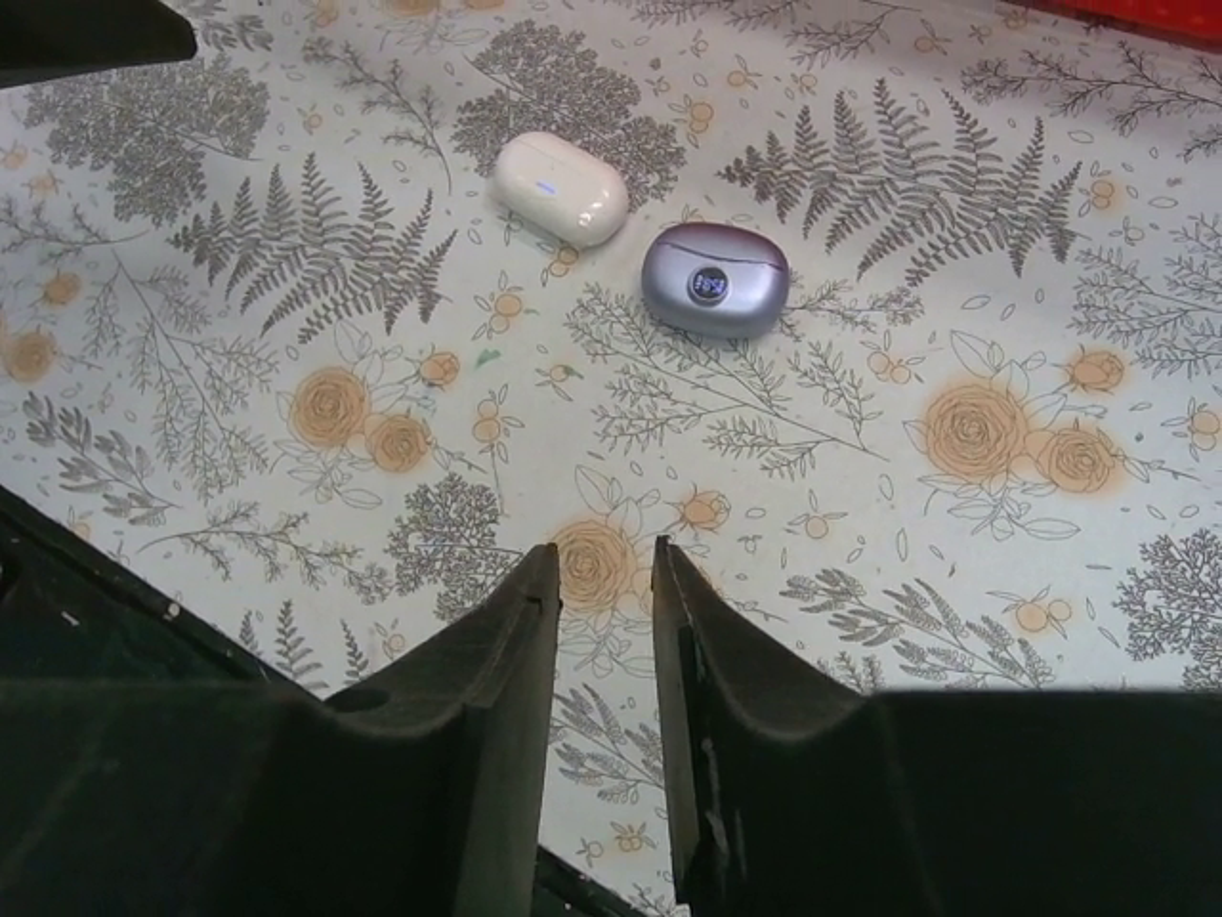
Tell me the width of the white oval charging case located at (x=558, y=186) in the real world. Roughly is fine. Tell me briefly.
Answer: 4 cm
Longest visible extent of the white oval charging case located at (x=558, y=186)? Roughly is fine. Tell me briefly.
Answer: Roughly 7 cm at its longest.
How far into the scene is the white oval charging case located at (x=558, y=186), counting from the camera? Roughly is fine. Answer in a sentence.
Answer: That's 34 cm.
